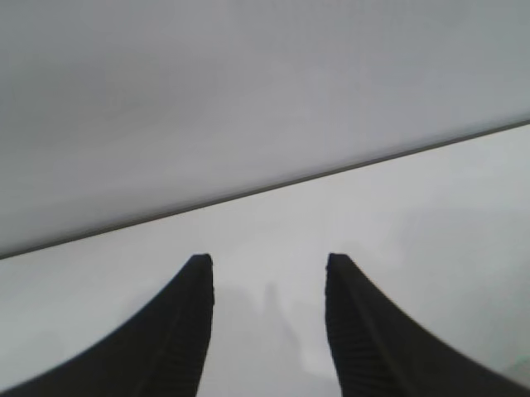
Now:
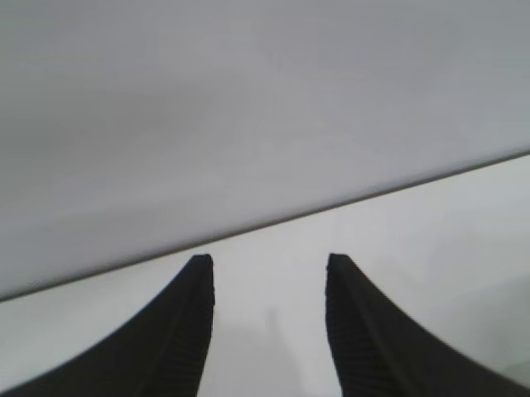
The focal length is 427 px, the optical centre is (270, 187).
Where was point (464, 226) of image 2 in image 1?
[469, 197]
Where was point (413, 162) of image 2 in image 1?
[417, 122]
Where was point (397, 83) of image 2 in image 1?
[412, 11]
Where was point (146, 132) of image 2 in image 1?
[87, 56]
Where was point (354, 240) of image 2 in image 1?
[345, 209]
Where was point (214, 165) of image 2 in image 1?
[182, 110]
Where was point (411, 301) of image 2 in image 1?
[407, 280]
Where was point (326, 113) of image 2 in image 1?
[323, 48]
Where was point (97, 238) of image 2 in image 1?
[39, 198]
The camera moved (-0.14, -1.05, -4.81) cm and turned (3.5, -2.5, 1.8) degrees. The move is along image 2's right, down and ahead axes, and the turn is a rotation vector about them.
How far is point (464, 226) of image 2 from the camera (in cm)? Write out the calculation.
In image 1: (469, 197)
Lens distortion: small
Corrected for the turn = (469, 197) rotated by (-3.5, 2.5, -1.8) degrees = (493, 217)
Shift in x = 493 - 464 = 29 px
Pixels from centre = 493 - 270 = 223 px
Depth = (focal length · move right - pixels from centre · move ahead) / shift = (427 · (-0.14) - 223 · (-4.81)) / 29 = (-59.78 - (-1072.63)) / 29 = 1012.85 / 29 = 34.9 cm
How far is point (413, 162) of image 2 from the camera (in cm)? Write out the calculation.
In image 1: (417, 122)
Lens distortion: small
Corrected for the turn = (417, 122) rotated by (-3.5, 2.5, -1.8) degrees = (435, 143)
Shift in x = 435 - 413 = 22 px
Pixels from centre = 435 - 270 = 165 px
Depth = (focal length · move right - pixels from centre · move ahead) / shift = (427 · (-0.14) - 165 · (-4.81)) / 22 = (-59.78 - (-793.65)) / 22 = 733.87 / 22 = 33.4 cm
